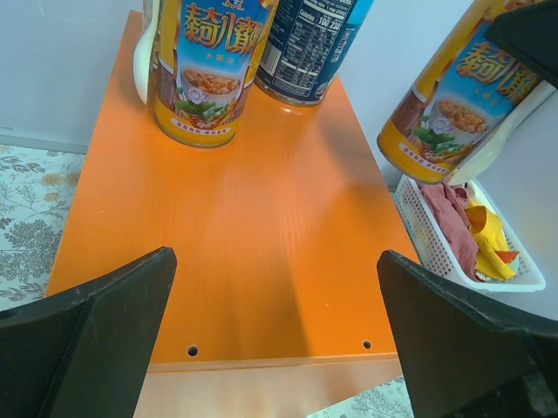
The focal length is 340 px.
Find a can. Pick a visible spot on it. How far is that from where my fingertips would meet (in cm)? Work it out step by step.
Where the fingertips would meet: at (272, 256), depth ≈ 14.9 cm
Can: at (472, 83), depth ≈ 20.4 cm
Forward = object depth - fingertip depth = 20.4 - 14.9 = 5.5 cm
Right of the fingertips ≈ 12.0 cm
Down from the fingertips ≈ -9.8 cm
Total distance = sqrt(forward^2 + right^2 + down^2) = sqrt(5.5^2 + 12.0^2 + (-9.8)^2) = 16.4 cm
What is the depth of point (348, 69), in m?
0.63
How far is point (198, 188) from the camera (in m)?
0.23
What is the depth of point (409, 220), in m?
0.80
